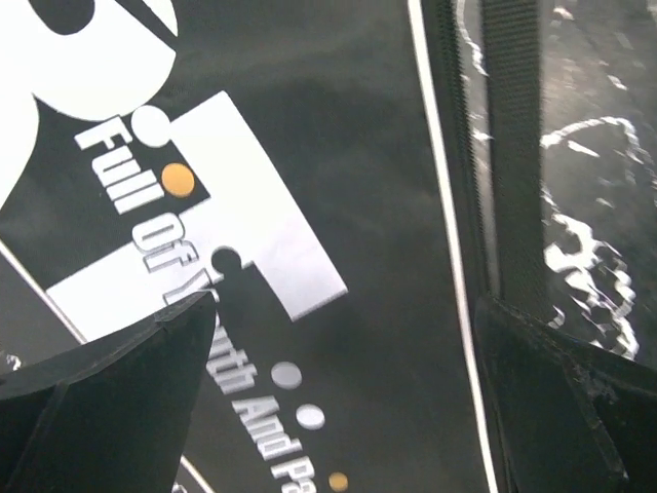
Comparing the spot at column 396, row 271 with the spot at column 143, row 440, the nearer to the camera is the spot at column 143, row 440.
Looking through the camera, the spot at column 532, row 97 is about 15.5 cm away.
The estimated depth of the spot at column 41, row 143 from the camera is 15.6 cm.
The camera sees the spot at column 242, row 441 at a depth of 19.6 cm.
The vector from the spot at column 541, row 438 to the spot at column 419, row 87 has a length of 10.9 cm.
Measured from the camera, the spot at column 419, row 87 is 14.7 cm away.
